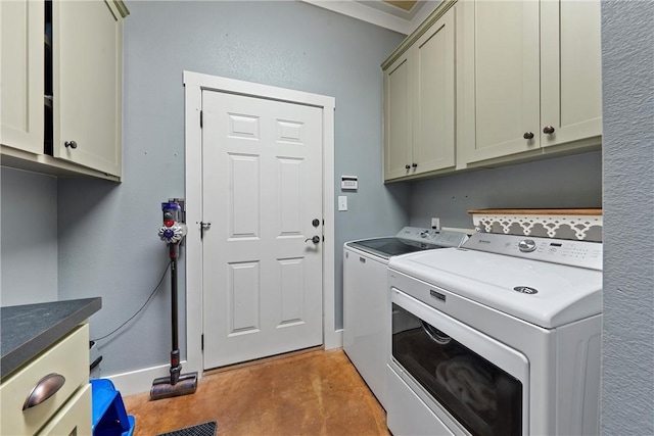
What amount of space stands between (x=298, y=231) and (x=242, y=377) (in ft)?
3.71

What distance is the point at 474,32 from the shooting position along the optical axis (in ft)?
4.33

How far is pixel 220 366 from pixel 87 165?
1.52 m

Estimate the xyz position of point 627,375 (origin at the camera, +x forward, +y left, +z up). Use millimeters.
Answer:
(346, -437, -229)

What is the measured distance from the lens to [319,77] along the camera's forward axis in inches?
79.3

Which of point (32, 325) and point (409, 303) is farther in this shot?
point (409, 303)

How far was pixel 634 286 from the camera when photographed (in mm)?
342

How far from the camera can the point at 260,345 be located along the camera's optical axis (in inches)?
73.3

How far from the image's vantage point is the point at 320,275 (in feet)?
6.67

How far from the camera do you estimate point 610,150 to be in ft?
1.21

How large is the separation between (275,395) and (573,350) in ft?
5.11

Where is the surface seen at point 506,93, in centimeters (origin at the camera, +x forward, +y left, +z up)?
(119, -90, 62)

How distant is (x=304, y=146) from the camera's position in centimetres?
197

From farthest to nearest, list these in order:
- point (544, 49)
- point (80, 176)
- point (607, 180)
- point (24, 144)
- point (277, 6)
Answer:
point (277, 6)
point (80, 176)
point (544, 49)
point (24, 144)
point (607, 180)

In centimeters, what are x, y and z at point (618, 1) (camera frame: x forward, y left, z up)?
(36, -44, 33)

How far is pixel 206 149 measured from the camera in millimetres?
1714

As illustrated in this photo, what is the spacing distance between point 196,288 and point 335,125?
1684 millimetres

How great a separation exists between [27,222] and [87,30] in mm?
1019

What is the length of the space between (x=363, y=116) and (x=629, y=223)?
6.66 ft

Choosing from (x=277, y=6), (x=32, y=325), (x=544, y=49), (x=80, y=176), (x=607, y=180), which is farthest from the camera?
(x=277, y=6)

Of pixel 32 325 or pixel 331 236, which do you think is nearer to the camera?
pixel 32 325

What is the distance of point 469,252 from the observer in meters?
1.32

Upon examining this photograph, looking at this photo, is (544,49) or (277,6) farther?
(277,6)
